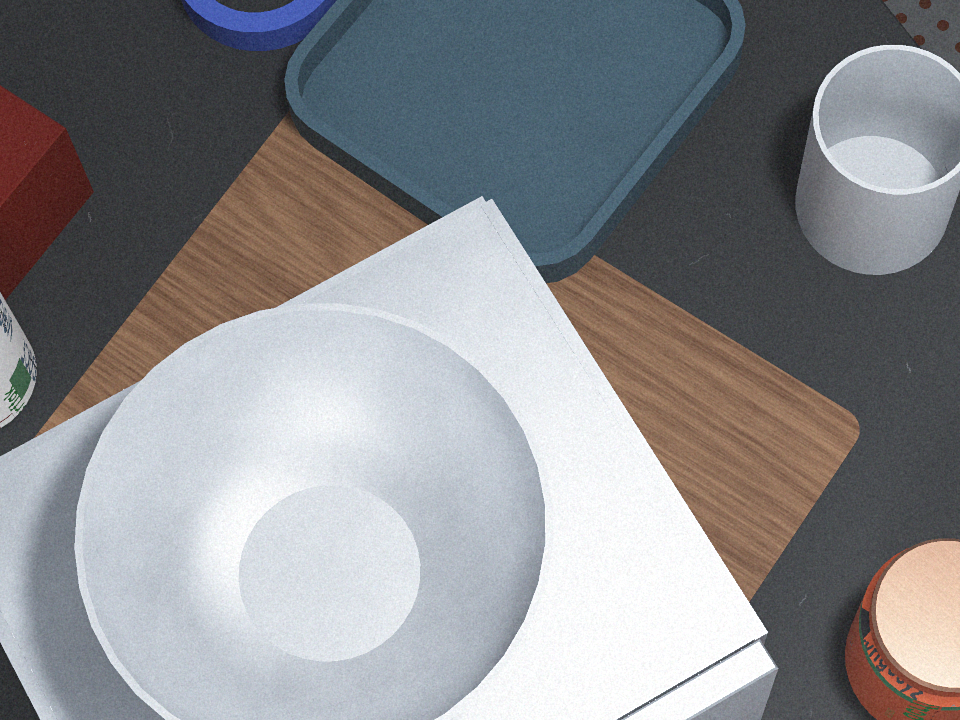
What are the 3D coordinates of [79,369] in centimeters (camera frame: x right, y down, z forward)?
(-23.0, 0.5, 141.8)

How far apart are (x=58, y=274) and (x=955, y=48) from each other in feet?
4.280

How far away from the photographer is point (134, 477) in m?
0.991

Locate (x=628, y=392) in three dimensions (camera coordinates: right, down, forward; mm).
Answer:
(84, 18, 1401)

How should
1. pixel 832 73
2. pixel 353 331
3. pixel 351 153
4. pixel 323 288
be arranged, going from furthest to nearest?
pixel 351 153 > pixel 832 73 > pixel 323 288 > pixel 353 331

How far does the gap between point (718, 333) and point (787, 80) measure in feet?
0.547

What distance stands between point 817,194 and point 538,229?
167 mm

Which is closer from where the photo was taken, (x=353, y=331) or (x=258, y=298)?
(x=353, y=331)

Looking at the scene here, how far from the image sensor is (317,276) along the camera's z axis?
1.433 m

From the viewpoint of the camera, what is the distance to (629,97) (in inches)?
57.57

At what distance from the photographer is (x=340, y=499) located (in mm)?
1025

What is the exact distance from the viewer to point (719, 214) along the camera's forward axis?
1438 mm

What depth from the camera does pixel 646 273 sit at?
1.427 metres

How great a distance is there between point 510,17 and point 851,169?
8.80 inches

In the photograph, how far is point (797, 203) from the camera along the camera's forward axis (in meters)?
1.427

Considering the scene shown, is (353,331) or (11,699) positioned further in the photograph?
(11,699)

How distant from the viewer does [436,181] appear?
1448mm
